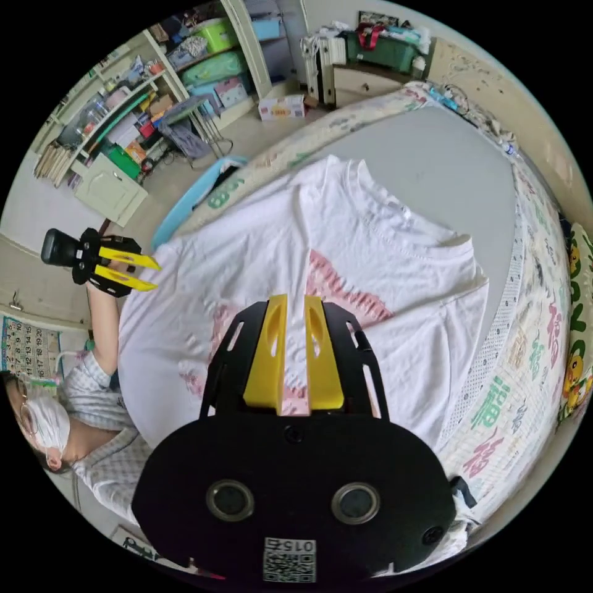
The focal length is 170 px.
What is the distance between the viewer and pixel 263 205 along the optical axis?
32.0 centimetres

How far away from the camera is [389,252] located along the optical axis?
10.67 inches

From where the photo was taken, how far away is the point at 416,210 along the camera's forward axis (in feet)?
0.921

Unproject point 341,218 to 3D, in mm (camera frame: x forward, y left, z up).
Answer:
(293, -85, 148)

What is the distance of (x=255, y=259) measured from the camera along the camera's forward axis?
303 mm

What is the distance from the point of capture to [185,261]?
0.328 metres

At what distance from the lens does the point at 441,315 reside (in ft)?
0.762

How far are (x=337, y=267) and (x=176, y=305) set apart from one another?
0.325 metres

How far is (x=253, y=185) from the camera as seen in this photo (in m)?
0.369

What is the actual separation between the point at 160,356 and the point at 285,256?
33.6 centimetres

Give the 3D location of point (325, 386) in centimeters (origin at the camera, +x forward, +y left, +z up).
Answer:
(6.4, -1.2, -3.5)

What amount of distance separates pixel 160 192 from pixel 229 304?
2070 millimetres

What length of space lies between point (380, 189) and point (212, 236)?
0.364 meters

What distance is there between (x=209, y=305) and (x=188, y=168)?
1.986 meters

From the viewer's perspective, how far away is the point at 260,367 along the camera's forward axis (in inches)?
2.81

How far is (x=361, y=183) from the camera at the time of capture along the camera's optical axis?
0.302 metres

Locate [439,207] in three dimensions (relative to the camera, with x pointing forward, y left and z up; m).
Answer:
(0.274, -0.323, 0.204)

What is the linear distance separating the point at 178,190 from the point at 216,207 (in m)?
1.563
